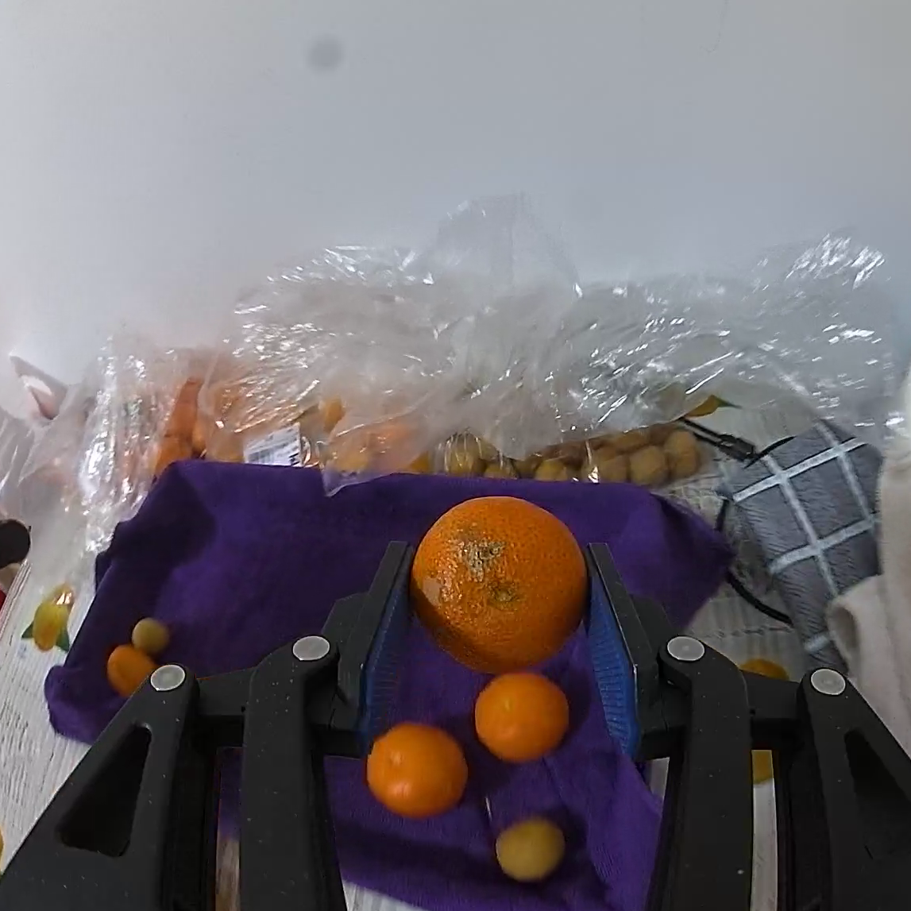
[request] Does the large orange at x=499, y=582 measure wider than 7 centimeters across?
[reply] No
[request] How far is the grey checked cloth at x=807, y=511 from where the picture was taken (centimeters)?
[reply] It's about 20.7 centimeters away.
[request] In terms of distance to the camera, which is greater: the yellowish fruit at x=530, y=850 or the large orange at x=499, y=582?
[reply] The yellowish fruit, I'd say.
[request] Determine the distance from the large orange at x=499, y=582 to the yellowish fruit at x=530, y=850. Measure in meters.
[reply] About 0.131 meters apart.
